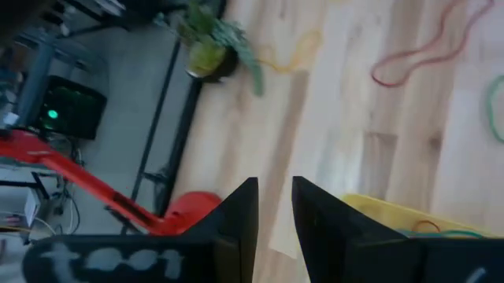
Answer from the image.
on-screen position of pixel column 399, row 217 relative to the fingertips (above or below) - Below
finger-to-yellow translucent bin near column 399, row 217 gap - 24 centimeters
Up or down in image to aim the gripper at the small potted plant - Up
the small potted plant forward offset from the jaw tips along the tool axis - 35 centimeters
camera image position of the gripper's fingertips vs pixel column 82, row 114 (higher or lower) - Lower
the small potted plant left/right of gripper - Left
